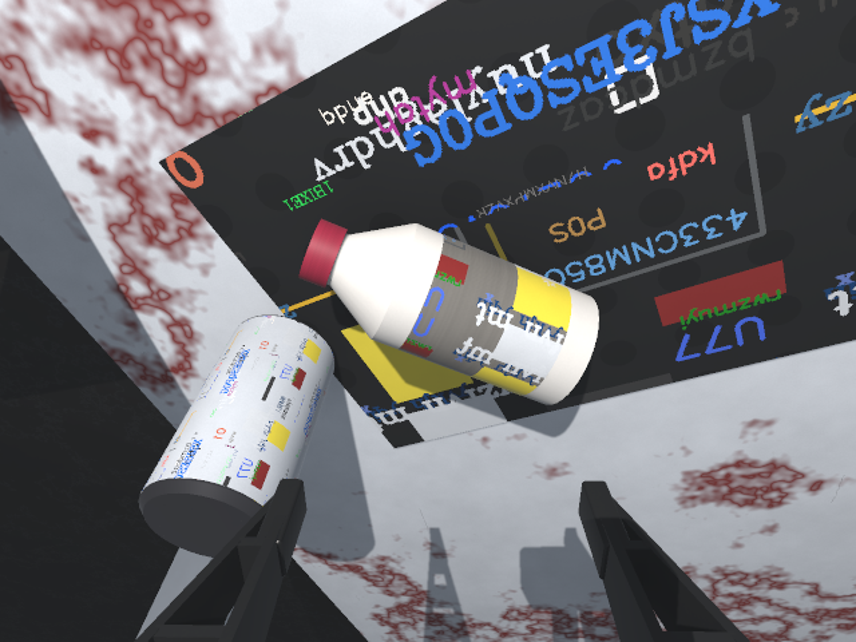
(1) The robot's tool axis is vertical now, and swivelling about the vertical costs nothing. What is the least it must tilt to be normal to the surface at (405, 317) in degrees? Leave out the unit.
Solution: 11
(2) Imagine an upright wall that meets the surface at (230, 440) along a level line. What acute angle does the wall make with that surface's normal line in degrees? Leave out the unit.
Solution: 90
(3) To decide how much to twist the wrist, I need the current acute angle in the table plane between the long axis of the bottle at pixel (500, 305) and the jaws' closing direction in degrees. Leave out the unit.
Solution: 24
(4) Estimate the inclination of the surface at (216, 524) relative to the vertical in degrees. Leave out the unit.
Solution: 90
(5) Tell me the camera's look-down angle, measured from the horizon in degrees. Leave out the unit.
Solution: 50
